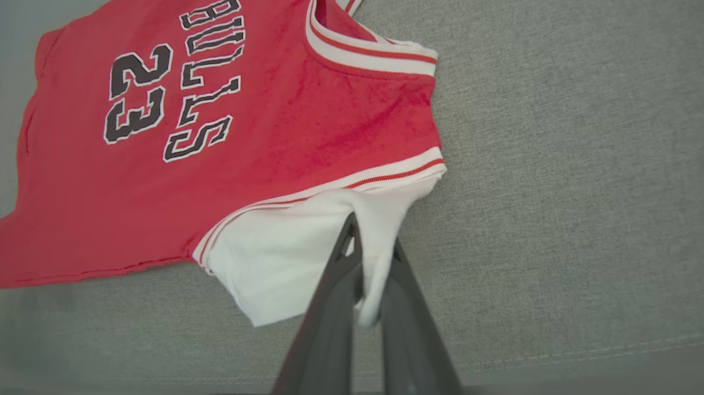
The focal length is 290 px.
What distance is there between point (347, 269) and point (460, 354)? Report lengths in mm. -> about 126 mm
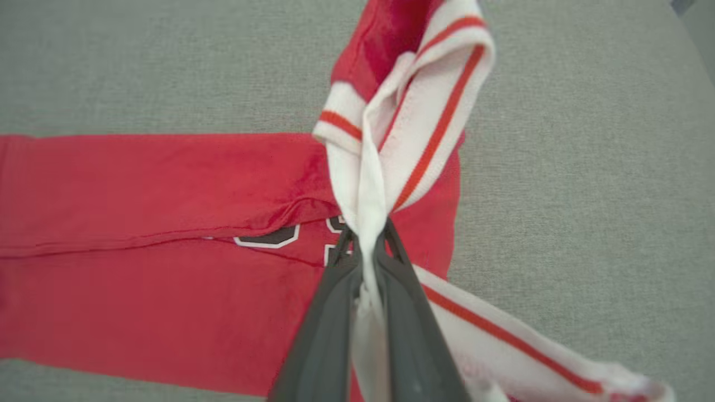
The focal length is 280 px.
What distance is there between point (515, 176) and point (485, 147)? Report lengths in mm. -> about 29 mm
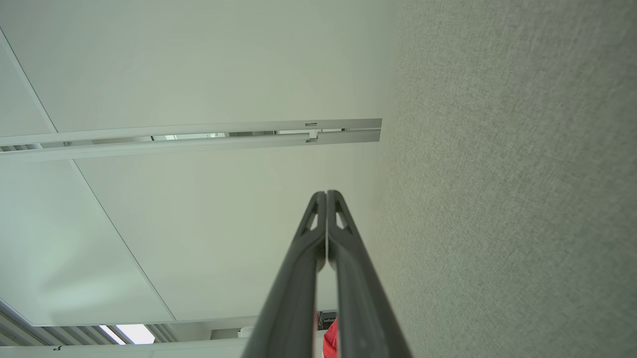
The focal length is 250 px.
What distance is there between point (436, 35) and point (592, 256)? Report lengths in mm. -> about 229 mm
